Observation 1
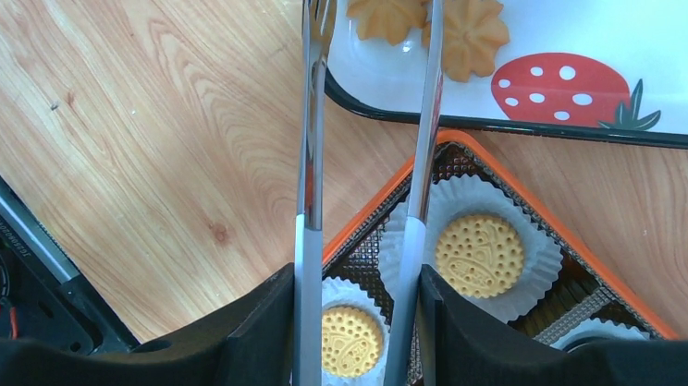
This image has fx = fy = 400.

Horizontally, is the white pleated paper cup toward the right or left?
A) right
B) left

A)

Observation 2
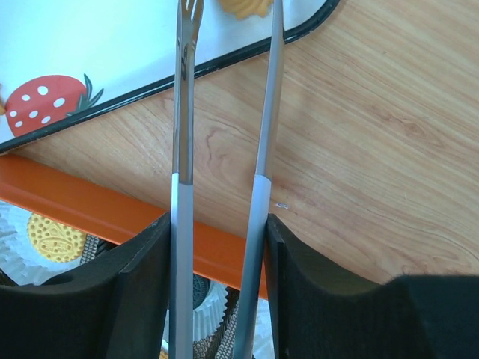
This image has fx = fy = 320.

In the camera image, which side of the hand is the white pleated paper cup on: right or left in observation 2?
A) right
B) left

B)

